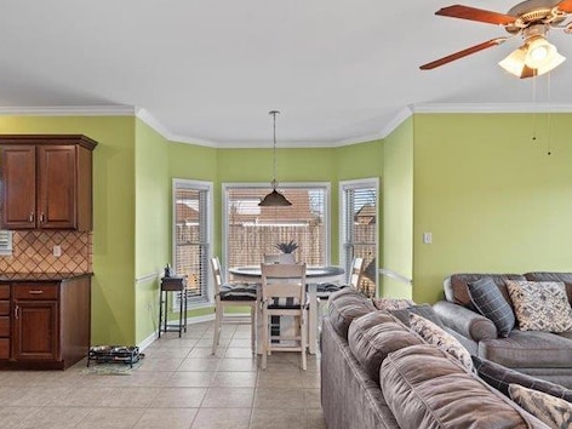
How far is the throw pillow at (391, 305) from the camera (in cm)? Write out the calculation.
Endpoints: (373, 303), (414, 305)
Actual span ≈ 28.4 cm
Span in the image = √((414 - 373)² + (305 - 303)²) = 41 px
Focal length ≈ 430 px
Depth = focal length · actual span / span in the image = 430 · 28.4 / 41 = 297.9 cm
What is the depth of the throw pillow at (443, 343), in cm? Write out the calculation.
Endpoints: (409, 319), (473, 363)
Actual span ≈ 35.2 cm
Span in the image = √((473 - 409)² + (363 - 319)²) = 78 px
Depth = focal length · actual span / span in the image = 430 · 35.2 / 78 = 194.1 cm
